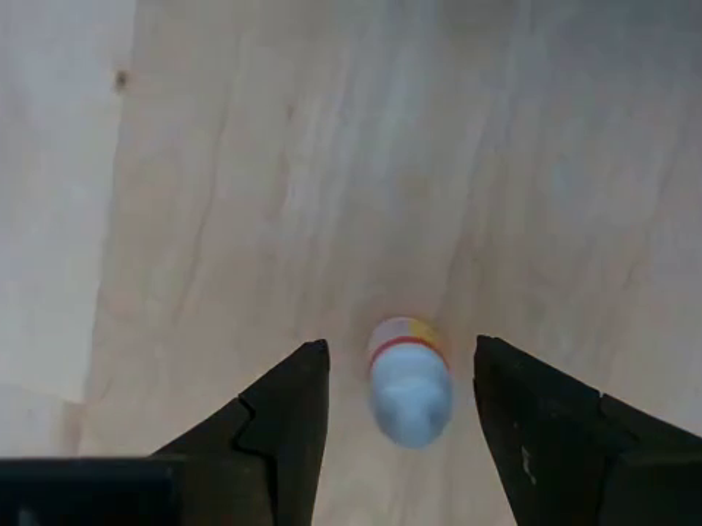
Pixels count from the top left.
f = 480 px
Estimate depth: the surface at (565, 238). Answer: 12.8cm
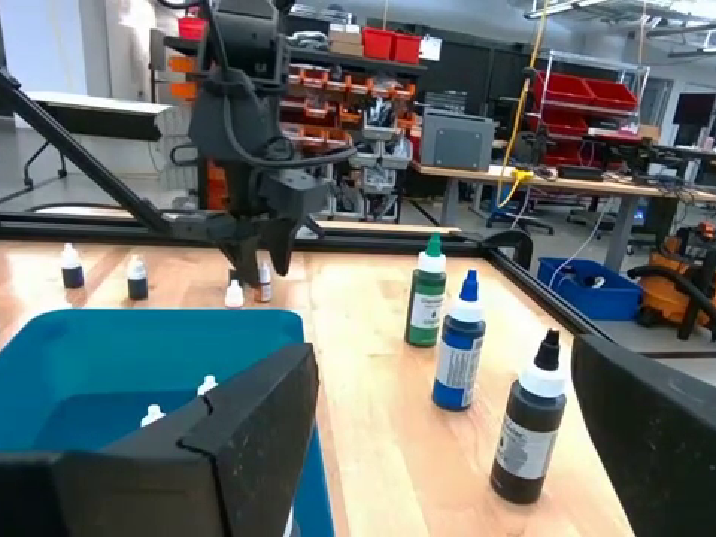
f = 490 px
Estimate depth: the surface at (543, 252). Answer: 315.7cm
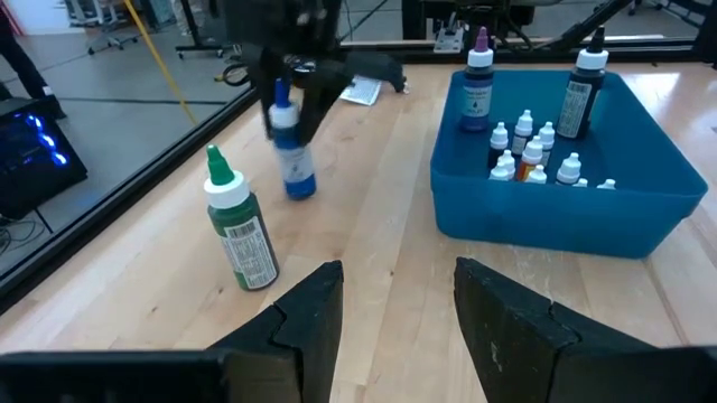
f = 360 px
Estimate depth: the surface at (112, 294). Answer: 30.8cm
